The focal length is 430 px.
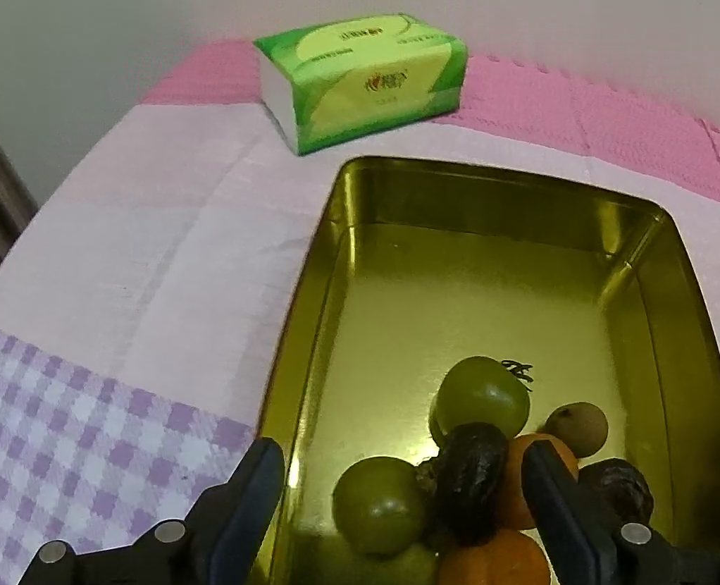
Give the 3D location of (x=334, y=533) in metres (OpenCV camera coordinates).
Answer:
(-0.012, 0.092, 0.149)

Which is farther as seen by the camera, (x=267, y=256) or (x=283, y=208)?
(x=283, y=208)

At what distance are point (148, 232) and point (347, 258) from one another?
0.134 m

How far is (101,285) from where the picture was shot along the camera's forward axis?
23.1cm

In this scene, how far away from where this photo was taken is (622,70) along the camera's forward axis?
338mm

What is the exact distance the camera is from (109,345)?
0.206m

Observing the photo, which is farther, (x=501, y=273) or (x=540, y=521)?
(x=501, y=273)

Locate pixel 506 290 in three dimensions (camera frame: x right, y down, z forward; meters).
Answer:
(0.075, -0.002, 0.213)

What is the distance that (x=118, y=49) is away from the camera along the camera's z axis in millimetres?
471

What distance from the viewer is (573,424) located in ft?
0.492

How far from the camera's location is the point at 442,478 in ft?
0.395

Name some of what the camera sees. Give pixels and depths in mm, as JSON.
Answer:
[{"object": "green tissue pack", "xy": [361, 79], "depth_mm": 261}, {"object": "gold tin", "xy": [327, 248], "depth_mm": 195}]

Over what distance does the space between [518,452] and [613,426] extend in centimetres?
7.6

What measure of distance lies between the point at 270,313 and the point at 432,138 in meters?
0.177

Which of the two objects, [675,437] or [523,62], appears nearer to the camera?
[675,437]

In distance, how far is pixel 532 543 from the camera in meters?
0.123

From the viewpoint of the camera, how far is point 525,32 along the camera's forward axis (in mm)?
349

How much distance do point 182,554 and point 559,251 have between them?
22.9cm
